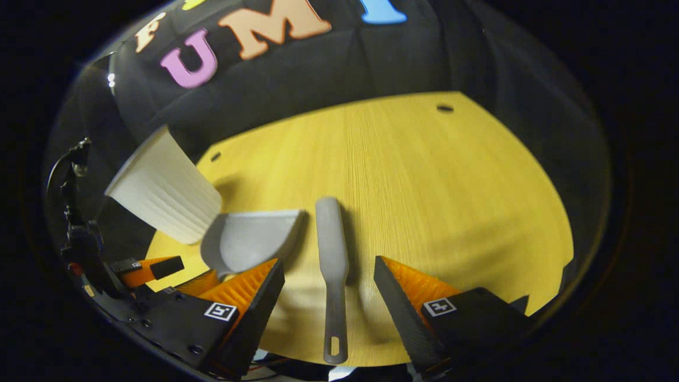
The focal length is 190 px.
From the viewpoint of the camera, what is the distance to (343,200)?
304 mm

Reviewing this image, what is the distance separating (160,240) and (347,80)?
2.653ft

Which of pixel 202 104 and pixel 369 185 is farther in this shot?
pixel 202 104

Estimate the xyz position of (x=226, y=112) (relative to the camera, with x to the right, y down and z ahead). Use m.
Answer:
(-0.413, -0.345, 0.580)

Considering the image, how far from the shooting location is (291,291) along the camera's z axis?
8.32 inches

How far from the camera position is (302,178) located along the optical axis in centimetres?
36.4

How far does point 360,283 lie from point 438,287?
134mm

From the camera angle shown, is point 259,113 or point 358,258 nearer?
point 358,258

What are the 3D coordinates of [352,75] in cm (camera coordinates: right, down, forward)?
(5.2, -42.3, 52.1)

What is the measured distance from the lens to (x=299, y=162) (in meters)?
0.403

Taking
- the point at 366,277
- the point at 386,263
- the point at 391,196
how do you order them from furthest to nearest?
the point at 391,196
the point at 366,277
the point at 386,263

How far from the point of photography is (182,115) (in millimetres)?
534

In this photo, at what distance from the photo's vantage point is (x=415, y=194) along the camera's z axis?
28.4 cm

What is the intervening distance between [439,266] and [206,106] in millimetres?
846

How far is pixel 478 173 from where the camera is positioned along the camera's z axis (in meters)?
0.274

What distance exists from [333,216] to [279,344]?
211mm

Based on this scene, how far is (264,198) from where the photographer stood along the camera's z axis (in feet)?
1.144
